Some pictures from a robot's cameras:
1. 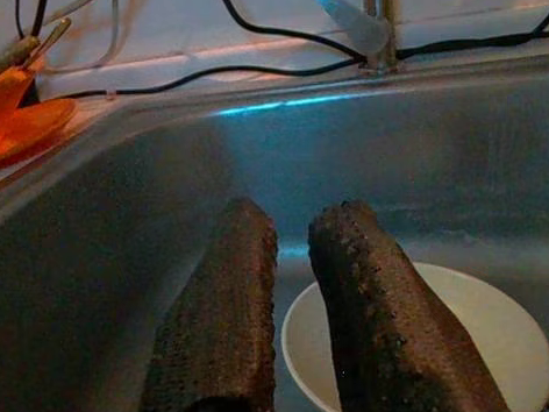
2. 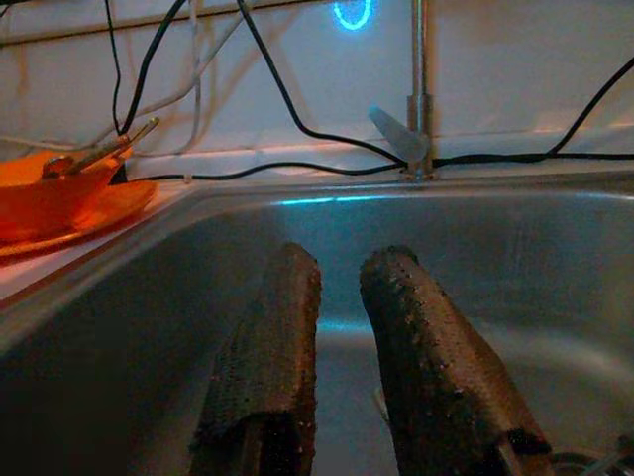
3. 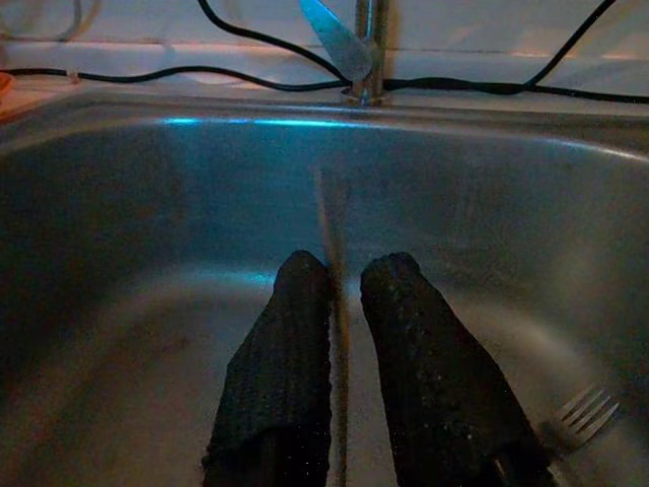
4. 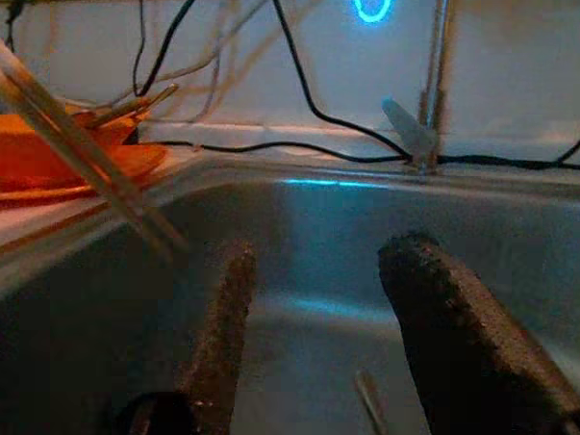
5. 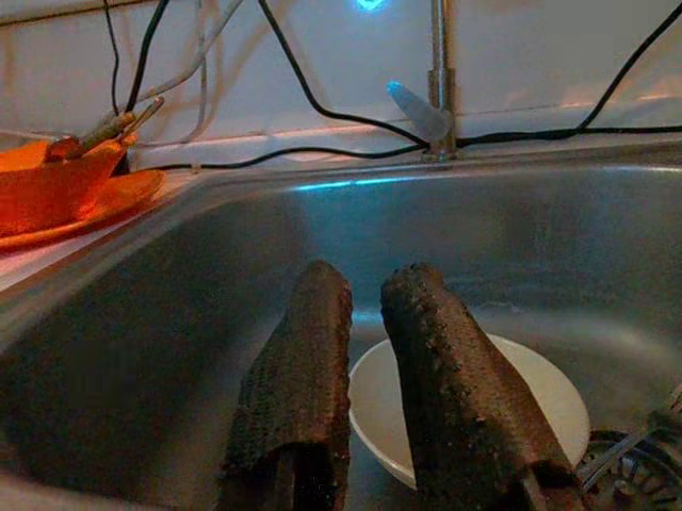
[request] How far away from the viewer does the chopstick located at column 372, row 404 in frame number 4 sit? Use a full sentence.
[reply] The chopstick located at column 372, row 404 in frame number 4 is at a depth of 14.1 inches.
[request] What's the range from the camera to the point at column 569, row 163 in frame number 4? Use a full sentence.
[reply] Judging by eye, the point at column 569, row 163 in frame number 4 is 16.7 inches from the camera.
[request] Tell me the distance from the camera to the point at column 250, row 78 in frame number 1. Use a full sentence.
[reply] The point at column 250, row 78 in frame number 1 appears at a camera distance of 19.4 inches.
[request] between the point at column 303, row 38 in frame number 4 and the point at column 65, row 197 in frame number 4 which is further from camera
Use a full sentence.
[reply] Measured from the camera, the farther of the point at column 303, row 38 in frame number 4 and the point at column 65, row 197 in frame number 4 is the point at column 303, row 38 in frame number 4.
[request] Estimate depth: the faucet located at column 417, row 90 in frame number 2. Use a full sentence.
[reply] The camera depth at the faucet located at column 417, row 90 in frame number 2 is 16.1 inches.
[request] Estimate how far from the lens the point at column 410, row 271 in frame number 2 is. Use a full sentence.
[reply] The distance between the lens and the point at column 410, row 271 in frame number 2 is 3.4 inches.
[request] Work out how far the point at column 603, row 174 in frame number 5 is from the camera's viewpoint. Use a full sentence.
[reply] The point at column 603, row 174 in frame number 5 sits 14.9 inches from the camera.
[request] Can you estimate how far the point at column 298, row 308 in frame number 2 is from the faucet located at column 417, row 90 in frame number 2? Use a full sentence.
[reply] A string stretched from the faucet located at column 417, row 90 in frame number 2 to the point at column 298, row 308 in frame number 2 would measure 15.3 inches.
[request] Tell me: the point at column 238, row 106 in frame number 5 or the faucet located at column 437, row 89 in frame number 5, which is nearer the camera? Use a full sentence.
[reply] From the camera's viewpoint, the closer of the point at column 238, row 106 in frame number 5 and the faucet located at column 437, row 89 in frame number 5 is the faucet located at column 437, row 89 in frame number 5.
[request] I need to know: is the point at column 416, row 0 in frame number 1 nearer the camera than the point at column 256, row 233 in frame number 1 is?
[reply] nope
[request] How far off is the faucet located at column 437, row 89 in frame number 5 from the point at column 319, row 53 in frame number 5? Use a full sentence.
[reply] Going straight from the point at column 319, row 53 in frame number 5 to the faucet located at column 437, row 89 in frame number 5 covers 5.9 inches.
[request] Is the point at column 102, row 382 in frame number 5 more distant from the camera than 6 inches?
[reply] yep
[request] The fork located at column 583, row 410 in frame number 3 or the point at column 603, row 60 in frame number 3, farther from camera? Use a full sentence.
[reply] Ranking the fork located at column 583, row 410 in frame number 3 and the point at column 603, row 60 in frame number 3 by depth, the farther comes out as the point at column 603, row 60 in frame number 3.
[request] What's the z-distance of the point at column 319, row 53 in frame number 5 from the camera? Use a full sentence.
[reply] The camera sees the point at column 319, row 53 in frame number 5 at a depth of 19.0 inches.
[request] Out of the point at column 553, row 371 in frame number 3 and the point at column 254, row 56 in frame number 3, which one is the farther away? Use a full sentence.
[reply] When the point at column 553, row 371 in frame number 3 and the point at column 254, row 56 in frame number 3 are compared by camera distance, the farther is the point at column 254, row 56 in frame number 3.
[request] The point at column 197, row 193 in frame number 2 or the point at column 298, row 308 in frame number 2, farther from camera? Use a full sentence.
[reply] For the point at column 197, row 193 in frame number 2 versus the point at column 298, row 308 in frame number 2, the deeper object is the point at column 197, row 193 in frame number 2.
